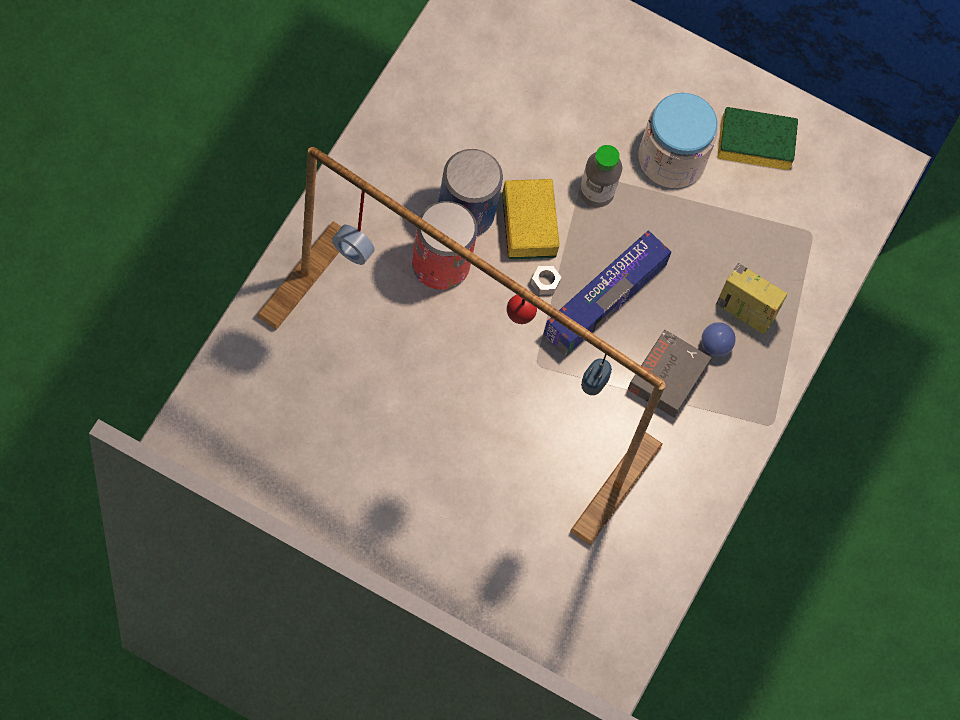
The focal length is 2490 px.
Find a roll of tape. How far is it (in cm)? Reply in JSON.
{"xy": [353, 244], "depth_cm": 288.9}
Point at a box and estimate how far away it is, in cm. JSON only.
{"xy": [609, 290], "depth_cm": 310.0}
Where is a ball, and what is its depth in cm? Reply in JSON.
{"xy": [718, 339], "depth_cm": 309.1}
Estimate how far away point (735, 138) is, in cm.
321.2
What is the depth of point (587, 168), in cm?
312.9
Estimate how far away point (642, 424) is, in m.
2.83
